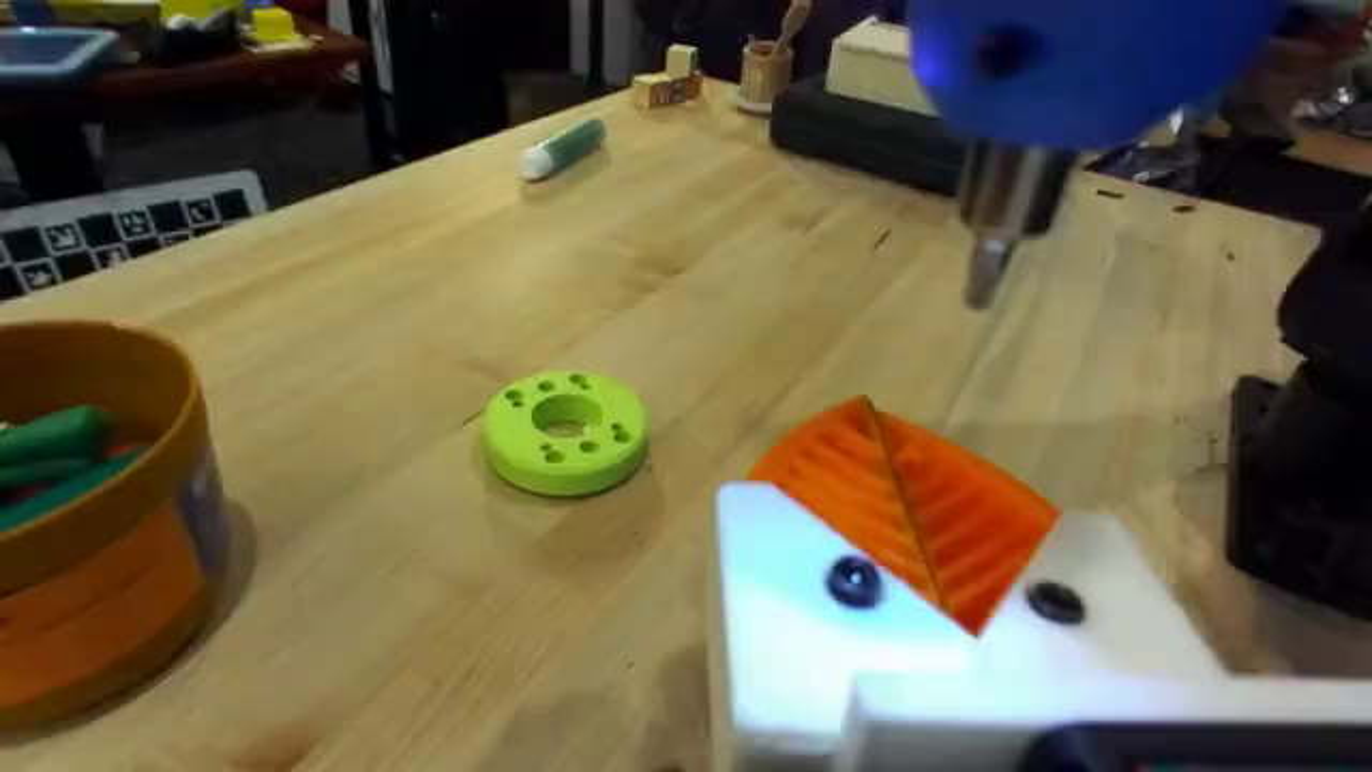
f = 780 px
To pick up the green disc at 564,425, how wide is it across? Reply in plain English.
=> From the image, the width of the green disc at 564,425 is estimated at 0.083 metres.
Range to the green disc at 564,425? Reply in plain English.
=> Measured from the camera, the green disc at 564,425 is 0.438 metres away.
